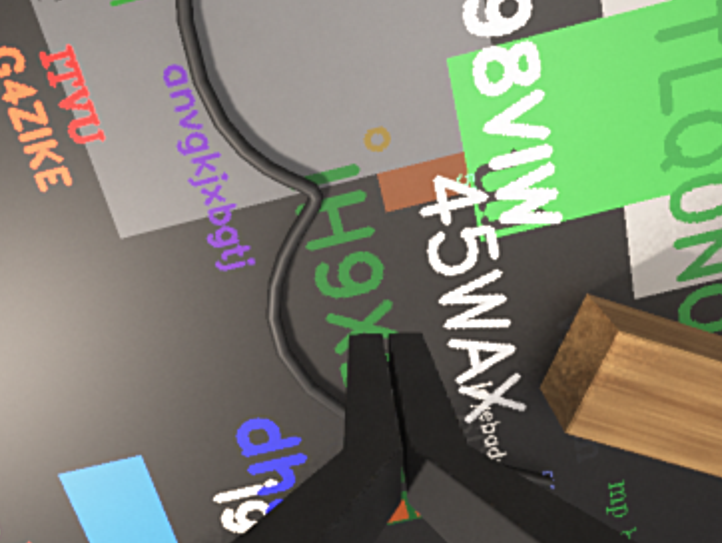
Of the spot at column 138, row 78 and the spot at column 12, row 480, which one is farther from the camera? The spot at column 12, row 480.
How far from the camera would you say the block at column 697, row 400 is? 0.226 m.
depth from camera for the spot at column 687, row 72 0.217 m.
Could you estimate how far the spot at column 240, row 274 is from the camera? 0.231 m.
